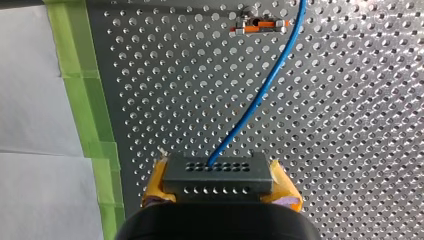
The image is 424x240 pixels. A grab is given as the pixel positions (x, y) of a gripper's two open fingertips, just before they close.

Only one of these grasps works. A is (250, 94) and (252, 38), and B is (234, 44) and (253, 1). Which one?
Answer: B

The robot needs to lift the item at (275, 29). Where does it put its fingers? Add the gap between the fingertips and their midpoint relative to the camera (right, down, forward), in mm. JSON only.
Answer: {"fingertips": [[255, 3], [255, 44]], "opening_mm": 30, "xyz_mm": [32, -80, 232]}

